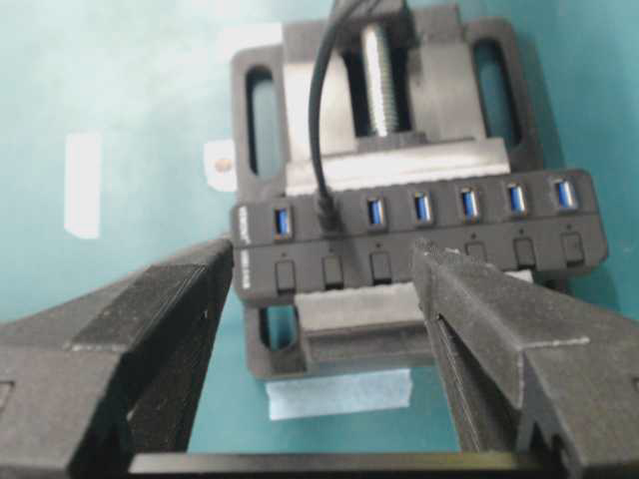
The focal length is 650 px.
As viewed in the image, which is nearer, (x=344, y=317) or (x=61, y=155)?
(x=344, y=317)

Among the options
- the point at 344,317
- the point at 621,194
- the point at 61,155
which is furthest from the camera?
the point at 61,155

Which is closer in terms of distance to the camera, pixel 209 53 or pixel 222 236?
pixel 222 236

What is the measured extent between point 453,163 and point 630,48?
0.159m

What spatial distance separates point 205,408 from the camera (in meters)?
0.319

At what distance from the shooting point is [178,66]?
0.389 meters

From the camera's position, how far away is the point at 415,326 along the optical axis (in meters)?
0.272

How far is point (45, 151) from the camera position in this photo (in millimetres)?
376

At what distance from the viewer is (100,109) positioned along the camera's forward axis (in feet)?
1.256

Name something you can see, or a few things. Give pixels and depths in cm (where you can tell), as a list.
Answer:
- fixed hub [419,236]
- USB [325,212]: 27.8 cm

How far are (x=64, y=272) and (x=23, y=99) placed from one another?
118 millimetres

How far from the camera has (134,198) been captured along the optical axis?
14.24 inches

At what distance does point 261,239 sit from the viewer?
0.936 feet

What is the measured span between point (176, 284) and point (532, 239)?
0.199 m

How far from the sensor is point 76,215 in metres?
0.361

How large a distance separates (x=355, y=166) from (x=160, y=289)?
192mm

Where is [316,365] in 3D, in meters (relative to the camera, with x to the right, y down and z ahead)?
(0.000, 0.052, 0.288)

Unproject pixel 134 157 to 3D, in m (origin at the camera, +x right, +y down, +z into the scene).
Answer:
(-0.104, -0.052, 0.371)
